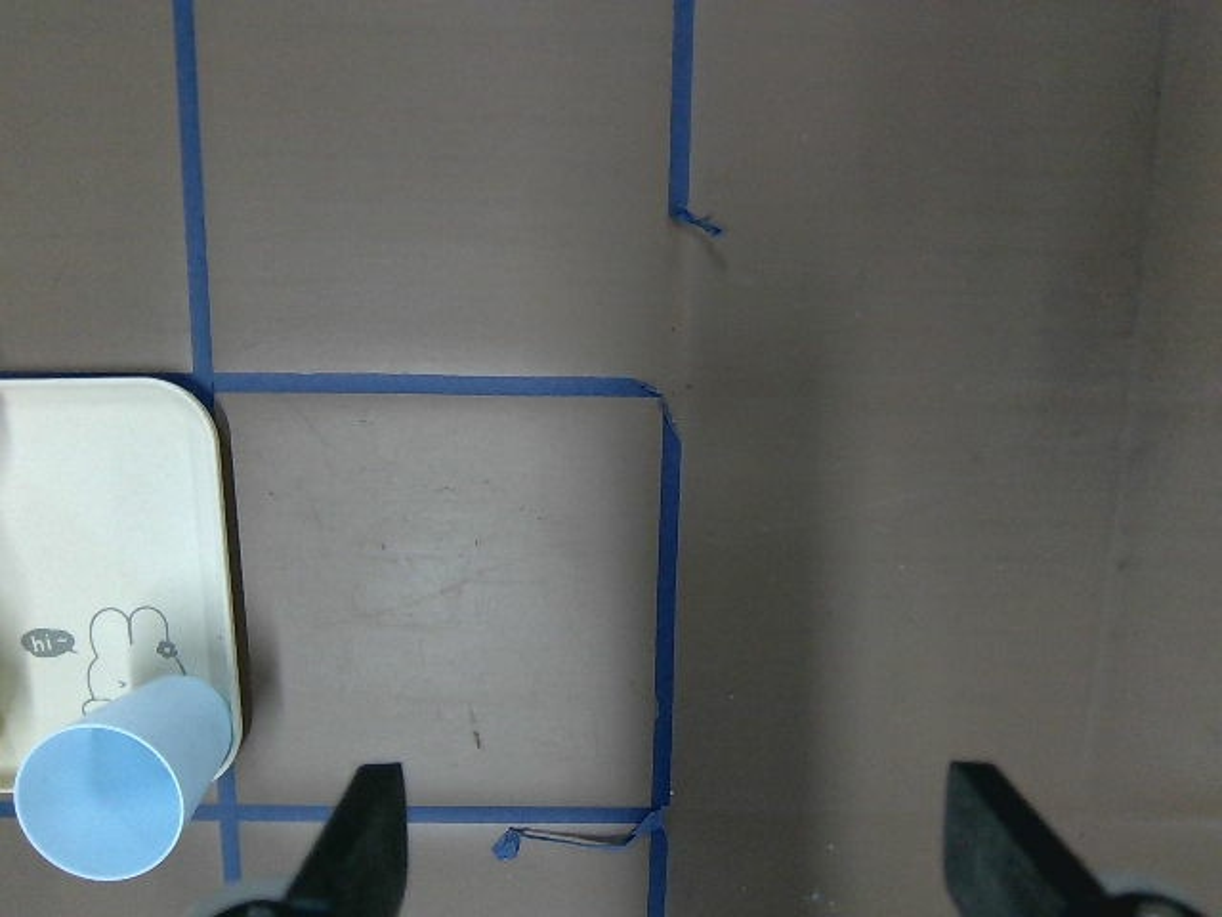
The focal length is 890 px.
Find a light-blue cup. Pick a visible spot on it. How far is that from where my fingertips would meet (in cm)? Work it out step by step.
Where the fingertips would meet: pixel (684, 780), depth ≈ 16.0 cm
Light-blue cup: pixel (107, 791), depth ≈ 44.7 cm
Forward = object depth - fingertip depth = 44.7 - 16.0 = 28.7 cm
Right of the fingertips ≈ -26.9 cm
Down from the fingertips ≈ 10.9 cm
Total distance = √(forward² + right² + down²) = √(28.7² + (-26.9)² + 10.9²) = 40.8 cm
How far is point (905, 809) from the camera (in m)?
0.496
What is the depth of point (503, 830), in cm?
49.5
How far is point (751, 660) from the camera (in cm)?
48.1
